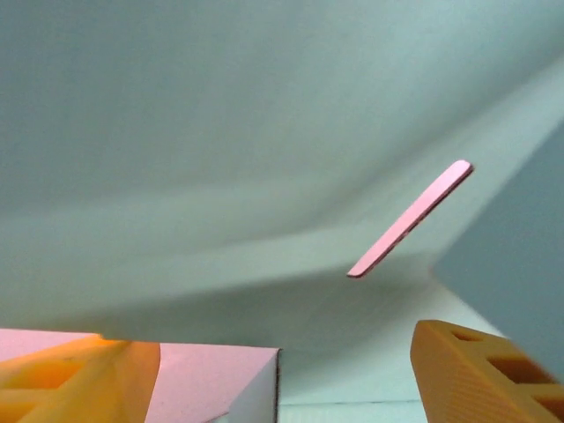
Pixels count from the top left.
What's the z-distance of the spot at pixel x=77, y=345 from the camera?
3.0 inches
Along the viewing direction, how far away is the spot at pixel x=132, y=401?
3.1 inches
Let me know the depth of the spot at pixel x=113, y=334.
3.4 inches
If I'm looking through this camera, how far away is the spot at pixel x=152, y=374?
3.5 inches
From the camera, how far is the spot at pixel x=423, y=367?
3.4 inches
Distance from the spot at pixel x=423, y=367 to the spot at pixel x=77, y=345?
3.3 inches
Could you estimate how far the spot at pixel x=127, y=371 is from the camera?
3.0 inches
